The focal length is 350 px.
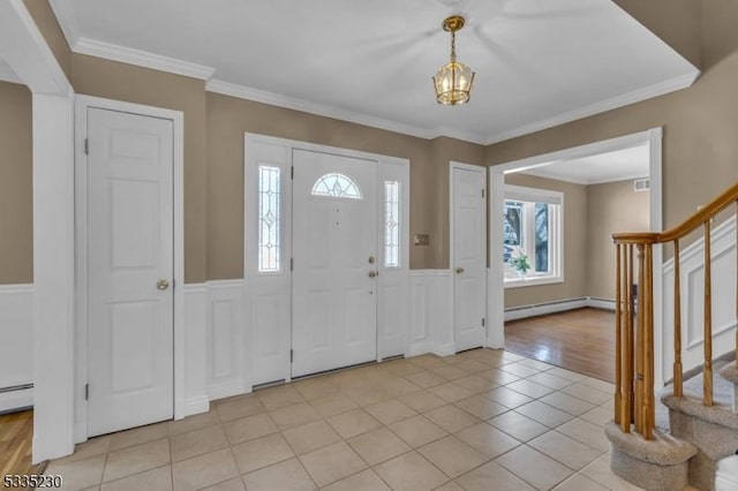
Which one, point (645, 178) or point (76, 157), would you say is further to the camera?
point (645, 178)

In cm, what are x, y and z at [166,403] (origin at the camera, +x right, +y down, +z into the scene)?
(-146, 115, 254)

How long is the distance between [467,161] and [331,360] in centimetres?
281

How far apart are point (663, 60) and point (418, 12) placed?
1919mm

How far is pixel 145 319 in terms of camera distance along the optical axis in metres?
2.47

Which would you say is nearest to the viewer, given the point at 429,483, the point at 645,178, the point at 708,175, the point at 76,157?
the point at 429,483

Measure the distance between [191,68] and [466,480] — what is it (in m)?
3.26

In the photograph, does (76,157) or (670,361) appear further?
(670,361)

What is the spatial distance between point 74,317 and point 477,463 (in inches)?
103

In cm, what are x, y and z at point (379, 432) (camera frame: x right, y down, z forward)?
(7, 128, 240)

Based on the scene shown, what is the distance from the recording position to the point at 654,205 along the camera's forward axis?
294cm

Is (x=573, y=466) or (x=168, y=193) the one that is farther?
(x=168, y=193)

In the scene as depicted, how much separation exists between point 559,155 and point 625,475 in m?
2.91

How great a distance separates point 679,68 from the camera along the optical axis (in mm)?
2656

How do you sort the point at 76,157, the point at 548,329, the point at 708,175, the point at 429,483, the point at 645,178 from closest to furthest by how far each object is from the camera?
the point at 429,483 → the point at 76,157 → the point at 708,175 → the point at 548,329 → the point at 645,178

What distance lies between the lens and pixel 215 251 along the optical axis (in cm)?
289

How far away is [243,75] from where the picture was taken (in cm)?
279

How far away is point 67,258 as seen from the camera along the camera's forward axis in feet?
6.90

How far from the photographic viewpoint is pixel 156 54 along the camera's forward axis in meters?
2.46

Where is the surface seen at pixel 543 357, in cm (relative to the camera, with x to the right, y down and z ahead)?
(198, 127, 398)

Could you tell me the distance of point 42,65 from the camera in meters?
1.78

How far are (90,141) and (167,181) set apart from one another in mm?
496

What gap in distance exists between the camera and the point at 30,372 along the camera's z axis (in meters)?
2.73
